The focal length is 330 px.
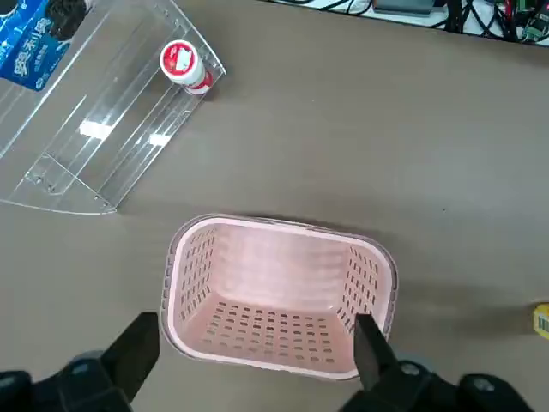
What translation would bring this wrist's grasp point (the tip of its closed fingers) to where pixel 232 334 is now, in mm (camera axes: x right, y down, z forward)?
(-59, 137, 350)

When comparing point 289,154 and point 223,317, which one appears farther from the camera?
point 289,154

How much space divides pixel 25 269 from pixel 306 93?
1.975ft

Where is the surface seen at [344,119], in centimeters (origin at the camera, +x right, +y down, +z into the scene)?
(11.9, -15.8, 57.7)

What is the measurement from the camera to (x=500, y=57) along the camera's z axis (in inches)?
22.18

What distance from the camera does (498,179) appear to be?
1.917 ft

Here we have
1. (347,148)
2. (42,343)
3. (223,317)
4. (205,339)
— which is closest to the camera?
(205,339)

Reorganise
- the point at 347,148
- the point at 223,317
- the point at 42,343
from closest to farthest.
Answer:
the point at 223,317
the point at 347,148
the point at 42,343

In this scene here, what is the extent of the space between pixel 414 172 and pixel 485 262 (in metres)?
0.210

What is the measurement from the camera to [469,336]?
0.614 metres

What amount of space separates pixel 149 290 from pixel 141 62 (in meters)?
0.404

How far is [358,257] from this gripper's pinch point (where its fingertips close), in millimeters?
402

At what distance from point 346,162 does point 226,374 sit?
0.452 metres

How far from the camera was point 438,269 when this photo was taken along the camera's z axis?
60.2 cm

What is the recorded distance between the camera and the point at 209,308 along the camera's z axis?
55.4 cm

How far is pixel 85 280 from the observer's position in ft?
2.002

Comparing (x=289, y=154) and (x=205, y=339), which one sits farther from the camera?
(x=289, y=154)

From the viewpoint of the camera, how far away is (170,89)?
0.571m

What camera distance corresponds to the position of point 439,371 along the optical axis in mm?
621

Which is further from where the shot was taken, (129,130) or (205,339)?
(129,130)

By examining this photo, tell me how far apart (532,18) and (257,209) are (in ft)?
1.833

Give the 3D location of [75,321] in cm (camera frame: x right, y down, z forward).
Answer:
(-37.7, 20.7, 61.8)

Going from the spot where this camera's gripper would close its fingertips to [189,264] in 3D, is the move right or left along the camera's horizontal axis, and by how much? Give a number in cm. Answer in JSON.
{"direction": "left", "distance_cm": 11.5}

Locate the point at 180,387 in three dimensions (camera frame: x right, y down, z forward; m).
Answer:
(-0.182, 0.337, 0.630)

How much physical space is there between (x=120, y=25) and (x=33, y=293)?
506 millimetres

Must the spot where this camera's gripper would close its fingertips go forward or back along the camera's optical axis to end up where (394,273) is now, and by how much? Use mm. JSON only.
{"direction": "forward", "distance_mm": 270}

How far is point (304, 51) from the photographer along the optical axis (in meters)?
0.566
